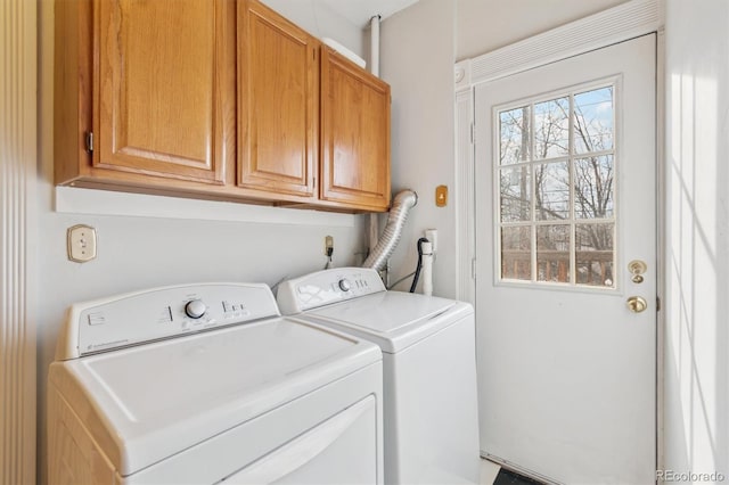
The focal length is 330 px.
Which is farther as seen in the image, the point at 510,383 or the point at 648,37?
the point at 510,383

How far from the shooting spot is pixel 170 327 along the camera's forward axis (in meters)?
1.09

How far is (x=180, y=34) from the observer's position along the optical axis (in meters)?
1.08

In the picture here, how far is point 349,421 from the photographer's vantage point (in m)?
0.88

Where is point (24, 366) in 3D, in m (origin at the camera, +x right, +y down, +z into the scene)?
(-1.07, 0.39, 1.04)

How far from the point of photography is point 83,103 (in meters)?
0.91

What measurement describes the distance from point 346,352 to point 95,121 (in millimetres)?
951

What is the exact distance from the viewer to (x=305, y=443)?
768 mm

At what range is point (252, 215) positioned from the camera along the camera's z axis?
5.33 ft

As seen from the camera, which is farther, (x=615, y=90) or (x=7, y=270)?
(x=615, y=90)

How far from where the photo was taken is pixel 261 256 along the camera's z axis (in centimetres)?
168

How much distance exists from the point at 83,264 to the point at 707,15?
190 cm

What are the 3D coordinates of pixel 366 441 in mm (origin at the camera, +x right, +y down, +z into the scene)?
(5, 558, 927)

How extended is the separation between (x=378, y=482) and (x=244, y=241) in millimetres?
1139

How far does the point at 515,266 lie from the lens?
177 centimetres

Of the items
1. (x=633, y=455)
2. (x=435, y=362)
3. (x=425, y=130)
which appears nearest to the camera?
(x=435, y=362)

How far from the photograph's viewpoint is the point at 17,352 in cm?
103

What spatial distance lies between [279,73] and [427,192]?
1.05 m

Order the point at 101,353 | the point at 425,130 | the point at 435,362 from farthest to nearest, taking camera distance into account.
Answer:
1. the point at 425,130
2. the point at 435,362
3. the point at 101,353

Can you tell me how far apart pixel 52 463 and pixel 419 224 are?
1.79 m

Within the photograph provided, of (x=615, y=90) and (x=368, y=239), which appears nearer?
(x=615, y=90)

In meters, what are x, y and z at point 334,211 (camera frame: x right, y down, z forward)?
(-0.18, -0.19, 2.00)

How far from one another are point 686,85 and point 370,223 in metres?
1.57
